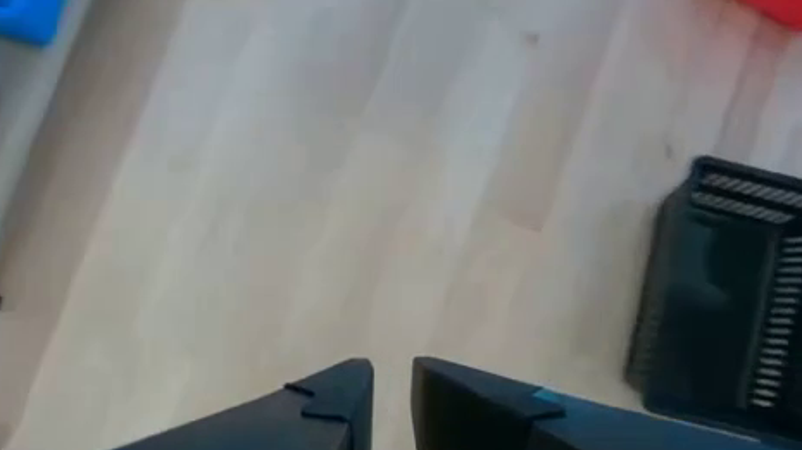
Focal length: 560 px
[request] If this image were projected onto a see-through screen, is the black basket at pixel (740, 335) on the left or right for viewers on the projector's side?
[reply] Right
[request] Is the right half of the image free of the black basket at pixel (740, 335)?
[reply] No
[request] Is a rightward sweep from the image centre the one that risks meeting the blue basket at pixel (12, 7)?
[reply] No
